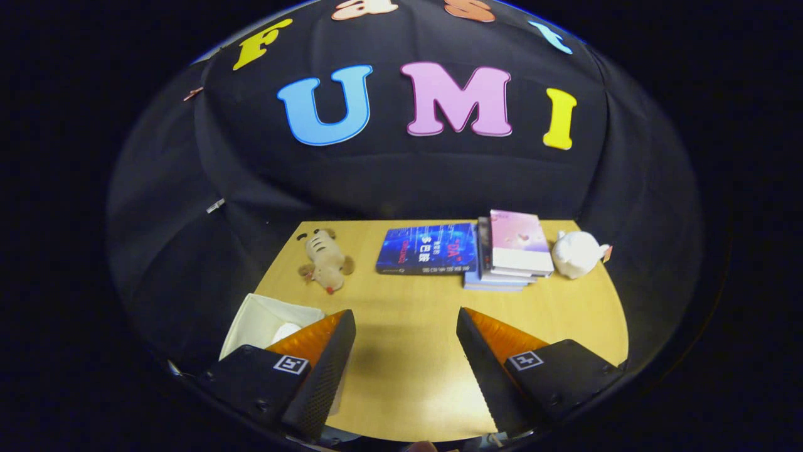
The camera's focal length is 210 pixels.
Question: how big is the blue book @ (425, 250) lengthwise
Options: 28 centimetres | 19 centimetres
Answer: 28 centimetres

